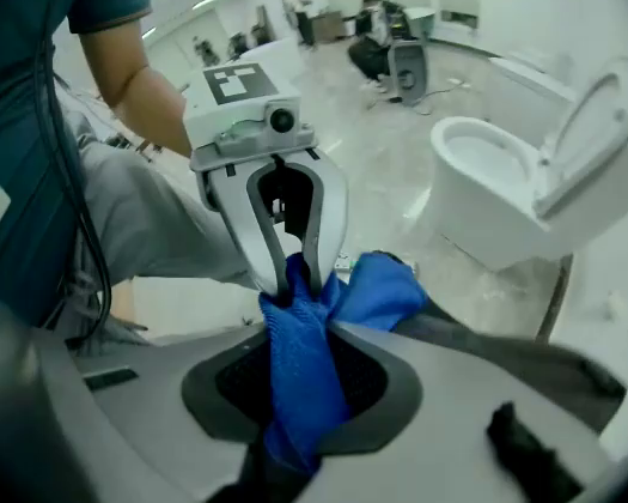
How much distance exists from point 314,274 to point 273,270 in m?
0.024

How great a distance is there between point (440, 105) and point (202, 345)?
2.130 m

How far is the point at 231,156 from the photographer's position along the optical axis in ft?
0.430

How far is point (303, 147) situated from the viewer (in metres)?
0.147

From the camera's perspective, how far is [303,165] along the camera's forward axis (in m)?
0.140

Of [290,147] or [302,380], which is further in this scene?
[290,147]

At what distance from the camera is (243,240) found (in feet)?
0.362

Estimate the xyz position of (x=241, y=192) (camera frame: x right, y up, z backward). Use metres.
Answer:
(-0.054, 0.044, -0.123)

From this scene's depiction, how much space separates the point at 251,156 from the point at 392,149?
1.345 metres

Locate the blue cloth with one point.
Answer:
[384,291]

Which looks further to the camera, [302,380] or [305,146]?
[305,146]

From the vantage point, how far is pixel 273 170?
0.138 m

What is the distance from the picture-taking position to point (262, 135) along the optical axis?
5.08 inches

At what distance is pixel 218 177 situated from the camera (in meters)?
0.125

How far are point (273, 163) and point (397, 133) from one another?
149.4cm

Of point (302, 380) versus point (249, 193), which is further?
point (249, 193)

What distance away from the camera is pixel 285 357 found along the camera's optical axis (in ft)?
0.269

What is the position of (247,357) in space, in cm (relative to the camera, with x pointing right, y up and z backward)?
(-2.9, -4.8, -7.3)
